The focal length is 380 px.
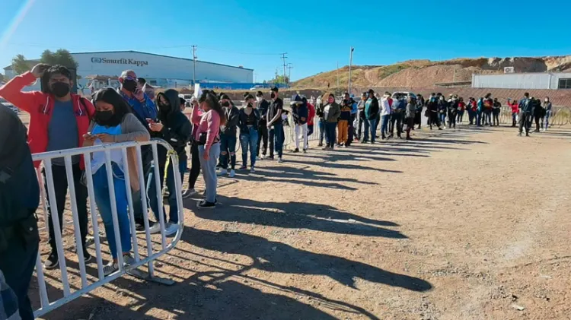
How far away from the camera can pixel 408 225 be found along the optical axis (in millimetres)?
5016

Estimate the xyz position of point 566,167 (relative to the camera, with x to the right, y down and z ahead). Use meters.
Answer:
(6.52, 0.18, 8.89)

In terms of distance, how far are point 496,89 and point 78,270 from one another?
146 ft

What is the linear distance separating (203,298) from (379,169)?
632 centimetres

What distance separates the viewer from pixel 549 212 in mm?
5531

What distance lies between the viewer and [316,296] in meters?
3.25

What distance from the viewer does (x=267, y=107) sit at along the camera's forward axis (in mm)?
9891

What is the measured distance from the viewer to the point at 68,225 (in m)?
4.80

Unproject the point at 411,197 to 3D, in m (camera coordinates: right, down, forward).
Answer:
(2.10, 0.62, 6.38)

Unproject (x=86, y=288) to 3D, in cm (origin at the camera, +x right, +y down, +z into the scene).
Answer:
(-149, 96, 287)

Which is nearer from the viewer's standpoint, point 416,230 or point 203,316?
point 203,316

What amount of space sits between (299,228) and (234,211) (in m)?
1.09

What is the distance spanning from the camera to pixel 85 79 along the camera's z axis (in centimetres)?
6850

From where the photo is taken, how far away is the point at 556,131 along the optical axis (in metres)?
17.8

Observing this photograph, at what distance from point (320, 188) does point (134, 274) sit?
4.11 m

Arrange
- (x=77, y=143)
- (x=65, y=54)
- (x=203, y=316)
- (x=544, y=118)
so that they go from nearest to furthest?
(x=203, y=316)
(x=77, y=143)
(x=544, y=118)
(x=65, y=54)

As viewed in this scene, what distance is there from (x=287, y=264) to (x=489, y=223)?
296cm

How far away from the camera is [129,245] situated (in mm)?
3443

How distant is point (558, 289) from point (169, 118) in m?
4.53

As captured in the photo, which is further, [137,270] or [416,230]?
[416,230]

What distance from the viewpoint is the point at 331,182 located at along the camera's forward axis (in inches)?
297

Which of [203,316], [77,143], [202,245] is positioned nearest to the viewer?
[203,316]

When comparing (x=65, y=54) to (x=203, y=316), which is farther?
(x=65, y=54)
